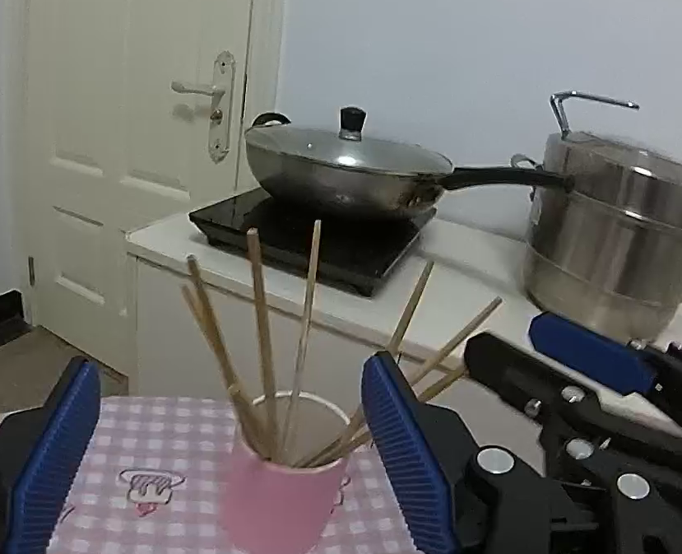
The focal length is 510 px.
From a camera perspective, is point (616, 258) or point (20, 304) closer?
point (616, 258)

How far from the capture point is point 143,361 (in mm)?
722

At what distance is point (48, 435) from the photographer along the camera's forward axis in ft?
0.265

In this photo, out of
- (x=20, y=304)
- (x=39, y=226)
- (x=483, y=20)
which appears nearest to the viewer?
(x=483, y=20)

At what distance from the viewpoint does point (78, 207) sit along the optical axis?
1378 mm

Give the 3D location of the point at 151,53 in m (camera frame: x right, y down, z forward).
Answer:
(-0.451, -0.553, 1.105)

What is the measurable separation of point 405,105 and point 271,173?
0.387 m

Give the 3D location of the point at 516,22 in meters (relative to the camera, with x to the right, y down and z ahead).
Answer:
(0.344, -0.447, 0.814)

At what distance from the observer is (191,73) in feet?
3.570

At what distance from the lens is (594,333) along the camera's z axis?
0.188 m

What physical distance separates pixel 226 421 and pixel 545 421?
385 mm

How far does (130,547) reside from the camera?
31.8cm

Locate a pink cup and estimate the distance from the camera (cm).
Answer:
[281,508], 31.4 cm

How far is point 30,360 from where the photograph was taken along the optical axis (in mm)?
1483

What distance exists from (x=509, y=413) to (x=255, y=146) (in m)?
0.479

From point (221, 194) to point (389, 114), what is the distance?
450mm

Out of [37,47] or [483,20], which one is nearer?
[483,20]

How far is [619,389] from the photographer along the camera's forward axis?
177 mm
